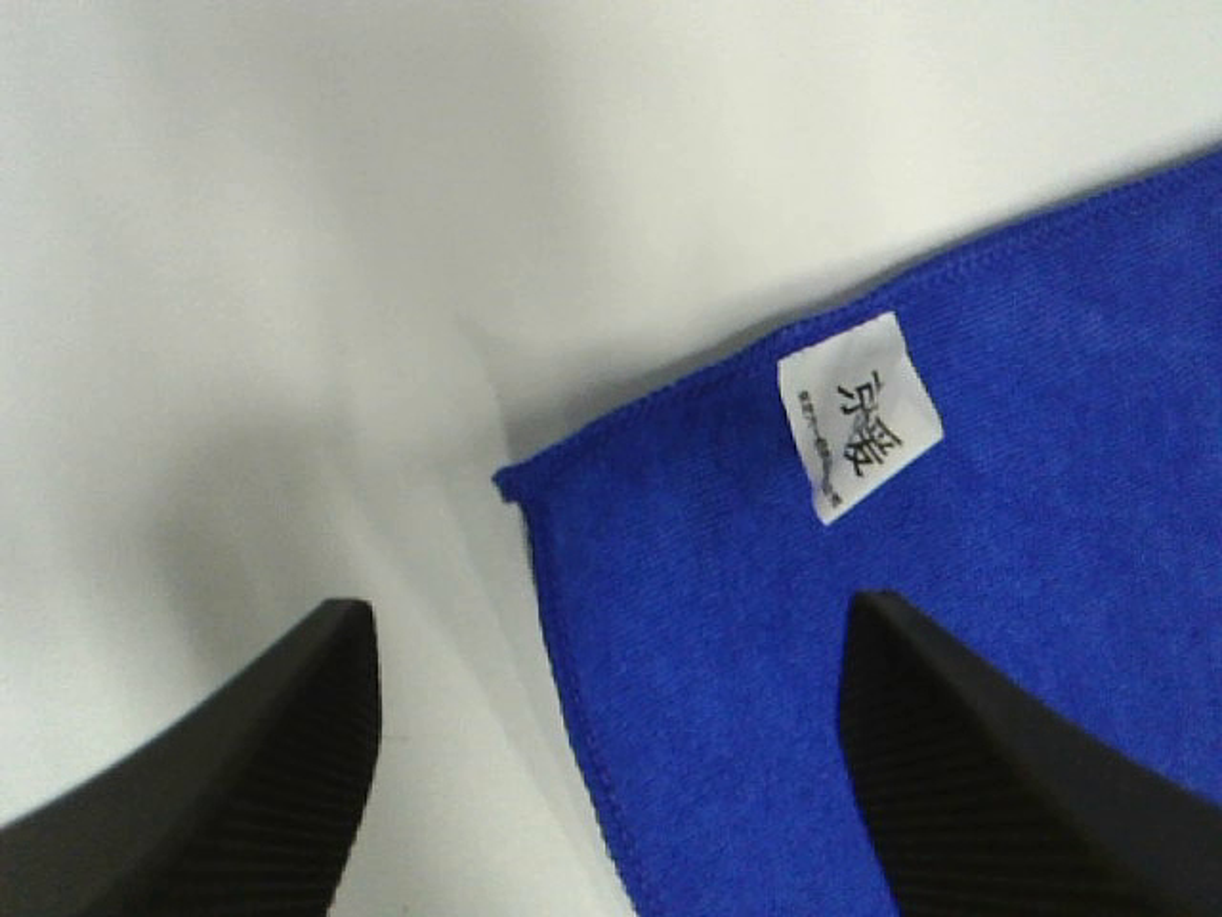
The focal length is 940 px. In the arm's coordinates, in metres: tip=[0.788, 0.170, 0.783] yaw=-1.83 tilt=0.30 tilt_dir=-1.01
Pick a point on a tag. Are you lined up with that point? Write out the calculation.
Tag: pixel (863, 415)
Going straight down, the gripper lands at: (545, 555)
Offset right in the picture ≈ 0.059 m
Offset up in the picture ≈ 0.025 m
Picture right, in the arm's axes = (cos(yaw), sin(yaw)) = (cos(-1.83), sin(-1.83)) = (-0.256, -0.967)
Picture up, in the arm's axes = (-sin(yaw), cos(yaw)) = (0.967, -0.256)
Move = offset right × picture right + offset up × picture up = 0.059 × (-0.256, -0.967) + 0.025 × (0.967, -0.256) = (0.009, -0.063) m
Target = tip + move = (0.788, 0.170) + (0.009, -0.063) = (0.797, 0.107) m
Length of the move = √(0.009² + (-0.063)²) = 0.064 m
Lined up (within 0.02 m)? 0.064 ≥ 0.02, so no
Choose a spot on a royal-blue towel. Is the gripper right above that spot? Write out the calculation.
Royal-blue towel: pixel (1054, 530)
Going straight down, the gripper lands at: (545, 555)
Offset right in the picture ≈ 0.103 m
Offset up in the picture ≈ 0.001 m
Picture right, in the arm's axes = (cos(yaw), sin(yaw)) = (cos(-1.83), sin(-1.83)) = (-0.256, -0.967)
Picture up, in the arm's axes = (-sin(yaw), cos(yaw)) = (0.967, -0.256)
Move = offset right × picture right + offset up × picture up = 0.103 × (-0.256, -0.967) + 0.001 × (0.967, -0.256) = (-0.025, -0.100) m
Target = tip + move = (0.788, 0.170) + (-0.025, -0.100) = (0.763, 0.070) m
Length of the move = √((-0.025)² + (-0.100)²) = 0.103 m
Lined up (within 0.02 m)? 0.103 ≥ 0.02, so no
